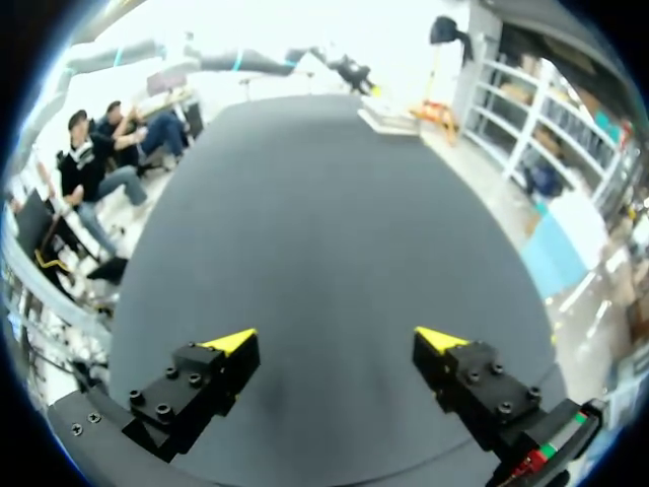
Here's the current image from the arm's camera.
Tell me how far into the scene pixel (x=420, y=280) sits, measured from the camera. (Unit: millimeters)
260 millimeters
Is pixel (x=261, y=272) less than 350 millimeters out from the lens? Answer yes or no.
Yes
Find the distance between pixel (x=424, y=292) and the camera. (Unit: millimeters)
251 millimeters
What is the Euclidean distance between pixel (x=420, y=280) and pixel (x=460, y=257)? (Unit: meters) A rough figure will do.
0.09 meters
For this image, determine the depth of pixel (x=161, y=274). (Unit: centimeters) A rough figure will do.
24 centimeters
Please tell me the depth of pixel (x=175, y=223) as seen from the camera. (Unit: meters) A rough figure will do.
0.29 meters
